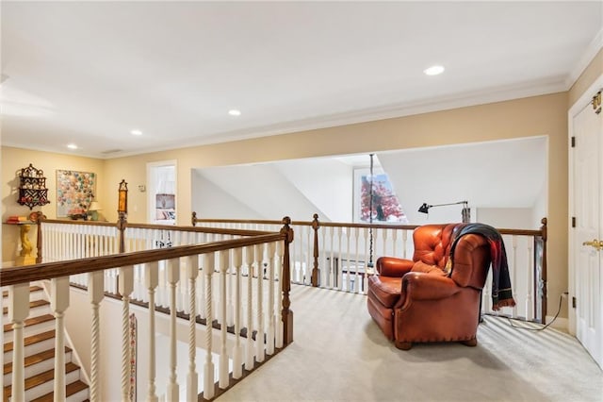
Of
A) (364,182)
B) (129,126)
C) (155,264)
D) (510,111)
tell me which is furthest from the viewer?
(364,182)

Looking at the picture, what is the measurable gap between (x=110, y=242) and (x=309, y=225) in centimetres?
281

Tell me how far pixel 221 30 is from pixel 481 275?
275 centimetres

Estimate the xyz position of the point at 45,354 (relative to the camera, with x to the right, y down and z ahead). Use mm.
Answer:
(-3170, 1897, 3484)

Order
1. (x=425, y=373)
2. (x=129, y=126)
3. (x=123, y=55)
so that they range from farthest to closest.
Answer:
(x=129, y=126) > (x=123, y=55) > (x=425, y=373)

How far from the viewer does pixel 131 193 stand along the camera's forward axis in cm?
630

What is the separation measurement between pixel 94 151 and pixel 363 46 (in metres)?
6.57

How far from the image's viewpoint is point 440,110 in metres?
3.34

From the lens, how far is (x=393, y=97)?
3.26 m

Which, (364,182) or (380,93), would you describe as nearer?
(380,93)

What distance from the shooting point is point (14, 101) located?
338cm

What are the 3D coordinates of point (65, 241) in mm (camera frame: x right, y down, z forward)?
(-3554, 603, 4234)

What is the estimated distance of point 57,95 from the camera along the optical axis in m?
3.22

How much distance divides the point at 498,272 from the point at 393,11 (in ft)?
6.81

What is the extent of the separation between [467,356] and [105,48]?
3759 mm

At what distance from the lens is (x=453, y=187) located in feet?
14.6

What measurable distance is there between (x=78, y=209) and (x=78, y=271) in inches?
264

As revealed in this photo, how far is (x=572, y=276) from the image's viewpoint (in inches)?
101

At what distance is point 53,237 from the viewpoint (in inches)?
175

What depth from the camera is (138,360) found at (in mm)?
3652

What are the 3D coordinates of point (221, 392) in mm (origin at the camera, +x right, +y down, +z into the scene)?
(-492, 1179, 1738)

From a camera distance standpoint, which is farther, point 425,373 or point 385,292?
point 385,292

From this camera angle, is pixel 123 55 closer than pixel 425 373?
No
